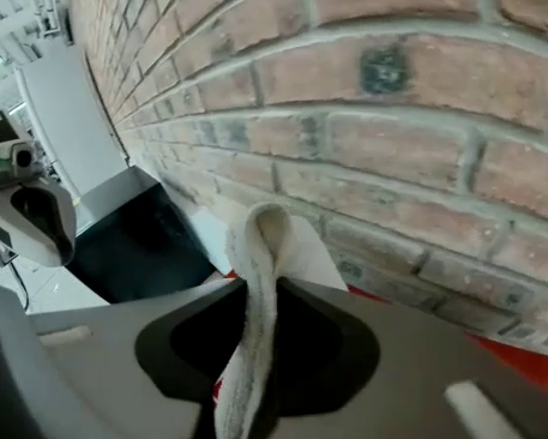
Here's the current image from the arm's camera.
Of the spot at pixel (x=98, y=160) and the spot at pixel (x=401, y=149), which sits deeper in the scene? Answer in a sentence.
Of the spot at pixel (x=98, y=160) and the spot at pixel (x=401, y=149), the one sitting further away is the spot at pixel (x=98, y=160).
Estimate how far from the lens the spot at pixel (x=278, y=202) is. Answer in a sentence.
The spot at pixel (x=278, y=202) is at a depth of 27.1 centimeters.
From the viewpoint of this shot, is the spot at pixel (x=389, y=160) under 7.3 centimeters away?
no
